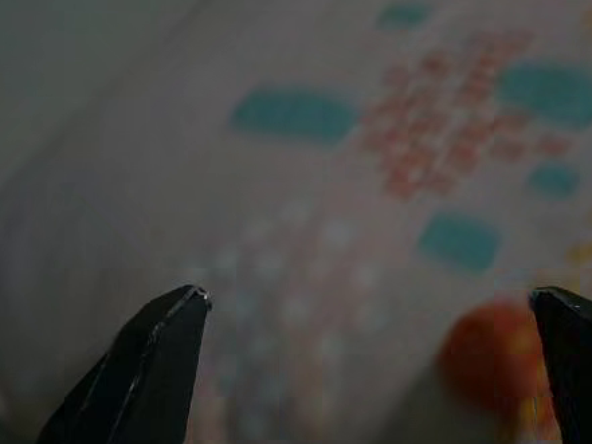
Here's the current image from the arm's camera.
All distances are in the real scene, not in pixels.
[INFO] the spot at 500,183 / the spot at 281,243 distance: 6.2 cm
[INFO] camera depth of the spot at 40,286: 15.3 cm
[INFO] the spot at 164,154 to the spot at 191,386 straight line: 8.2 cm
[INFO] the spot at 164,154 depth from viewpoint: 16.5 cm
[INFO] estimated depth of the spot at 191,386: 10.4 cm
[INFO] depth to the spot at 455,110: 16.5 cm
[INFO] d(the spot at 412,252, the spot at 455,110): 5.5 cm
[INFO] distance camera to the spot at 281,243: 14.1 cm
